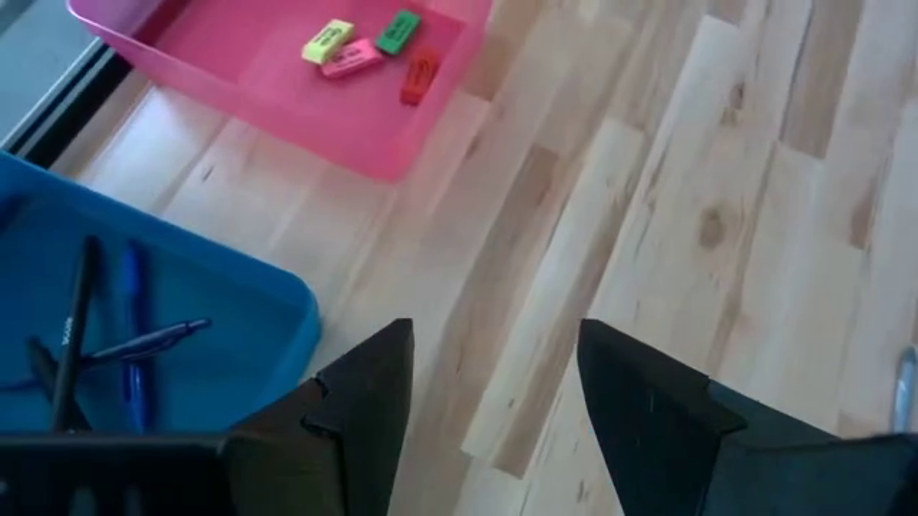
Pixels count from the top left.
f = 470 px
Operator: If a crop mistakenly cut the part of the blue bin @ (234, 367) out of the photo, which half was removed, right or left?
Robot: left
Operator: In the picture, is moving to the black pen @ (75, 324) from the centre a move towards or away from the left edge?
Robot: towards
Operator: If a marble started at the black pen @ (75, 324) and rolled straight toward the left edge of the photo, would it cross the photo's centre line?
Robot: no
